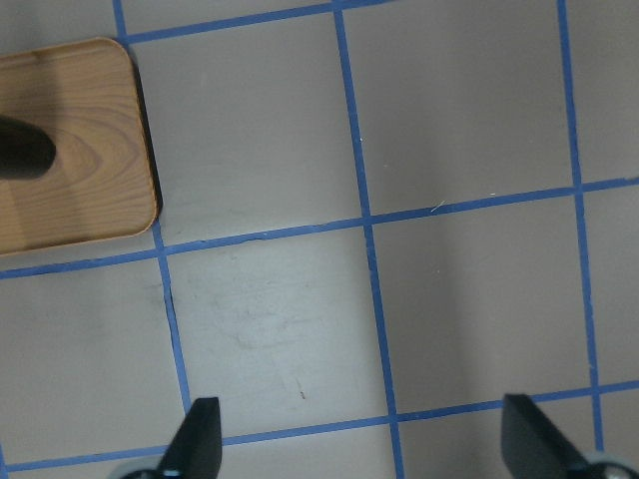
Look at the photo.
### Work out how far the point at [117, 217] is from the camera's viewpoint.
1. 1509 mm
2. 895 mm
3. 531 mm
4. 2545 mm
3.

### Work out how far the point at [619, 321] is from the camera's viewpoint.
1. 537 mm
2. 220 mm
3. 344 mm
1.

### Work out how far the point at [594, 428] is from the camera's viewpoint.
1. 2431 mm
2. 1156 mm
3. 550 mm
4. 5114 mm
3.

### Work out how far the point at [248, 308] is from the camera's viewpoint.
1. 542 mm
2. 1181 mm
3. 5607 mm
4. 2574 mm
1.

